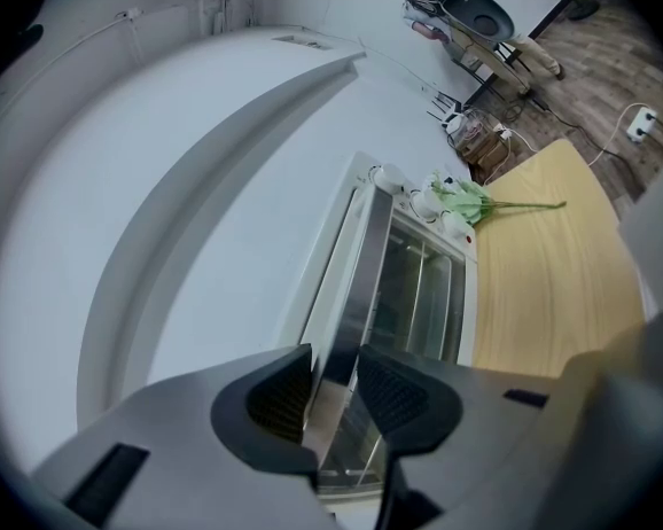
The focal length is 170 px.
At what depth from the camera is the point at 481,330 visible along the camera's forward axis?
0.21 meters

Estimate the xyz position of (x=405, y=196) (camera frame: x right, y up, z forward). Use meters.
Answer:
(0.101, 0.093, 0.215)

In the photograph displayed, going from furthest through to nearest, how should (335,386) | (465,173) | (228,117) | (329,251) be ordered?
(465,173)
(228,117)
(329,251)
(335,386)

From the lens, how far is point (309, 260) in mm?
154

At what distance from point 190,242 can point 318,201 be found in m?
0.48

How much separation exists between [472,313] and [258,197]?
2.244ft

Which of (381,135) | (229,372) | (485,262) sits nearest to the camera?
(229,372)

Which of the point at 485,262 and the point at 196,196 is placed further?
the point at 196,196

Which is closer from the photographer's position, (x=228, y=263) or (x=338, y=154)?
(x=228, y=263)

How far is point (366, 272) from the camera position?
113mm

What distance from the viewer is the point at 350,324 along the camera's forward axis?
10.6 centimetres

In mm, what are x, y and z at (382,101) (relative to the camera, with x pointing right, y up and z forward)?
(415, 1346, 1062)

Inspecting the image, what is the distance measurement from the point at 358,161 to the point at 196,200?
620 mm

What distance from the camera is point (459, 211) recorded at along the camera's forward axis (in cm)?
27.3

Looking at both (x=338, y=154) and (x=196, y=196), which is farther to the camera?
(x=338, y=154)

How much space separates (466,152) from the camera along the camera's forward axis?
106.7 centimetres

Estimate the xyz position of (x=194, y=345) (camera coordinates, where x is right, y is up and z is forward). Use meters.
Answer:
(-0.407, -0.243, 0.414)

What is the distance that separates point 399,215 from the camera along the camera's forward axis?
0.21 meters

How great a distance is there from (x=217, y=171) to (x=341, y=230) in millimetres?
692

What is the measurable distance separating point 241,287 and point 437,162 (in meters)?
1.39

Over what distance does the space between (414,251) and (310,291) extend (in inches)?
5.65

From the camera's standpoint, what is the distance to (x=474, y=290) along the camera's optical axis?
220mm

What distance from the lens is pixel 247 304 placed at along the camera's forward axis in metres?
0.49
